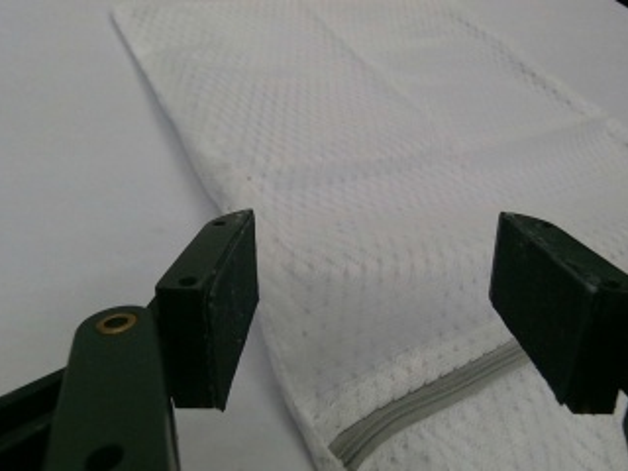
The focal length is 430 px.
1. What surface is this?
A plain white or light grey surface
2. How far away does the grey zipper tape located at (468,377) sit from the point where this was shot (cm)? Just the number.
15.4
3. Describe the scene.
A white mesh fabric item, possibly a bag, lies flat on a plain, pale surface. A grey zipper runs across the end of it nearest the camera. Two black gripper fingers reach in from the left and right, open above the fabric.
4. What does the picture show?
An open black gripper is held over a white mesh fabric item with a grey zipper, lying on a pale surface.
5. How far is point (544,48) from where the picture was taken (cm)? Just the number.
37.0
